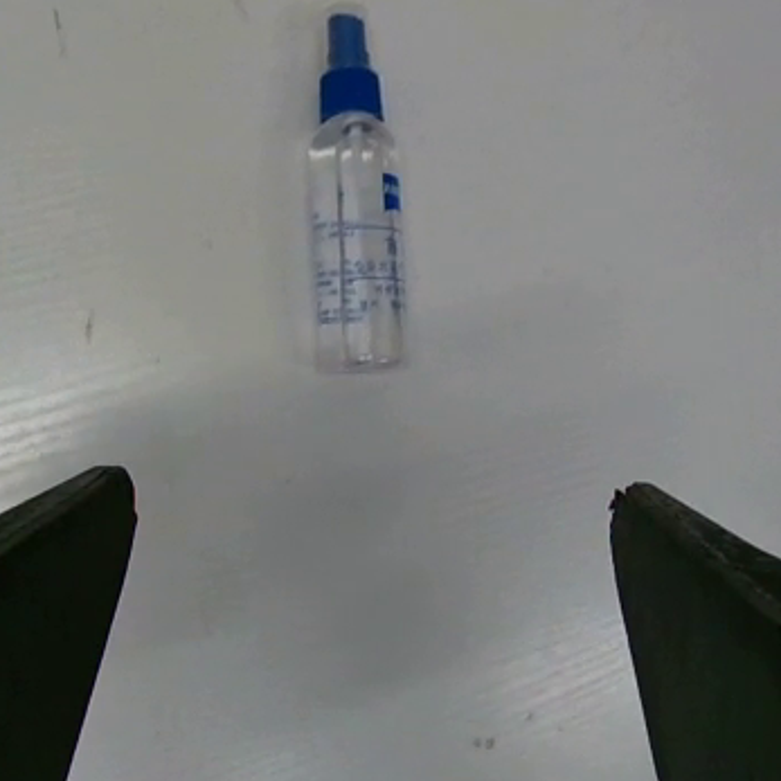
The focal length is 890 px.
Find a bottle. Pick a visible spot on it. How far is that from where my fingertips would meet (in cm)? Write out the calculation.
Where the fingertips would meet: pixel (366, 496), depth ~ 14.9 cm
Bottle: pixel (354, 196), depth ~ 30.4 cm
Ahead = object depth - fingertip depth = 30.4 - 14.9 = 15.5 cm
Right of the fingertips ~ -1.1 cm
Down from the fingertips ~ -8.6 cm
Distance = sqrt(ahead**2 + right**2 + down**2) = sqrt(15.5**2 + (-1.1)**2 + (-8.6)**2) = 17.8 cm
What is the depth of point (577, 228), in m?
0.361
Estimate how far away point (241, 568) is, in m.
0.313
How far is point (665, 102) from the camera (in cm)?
37.7
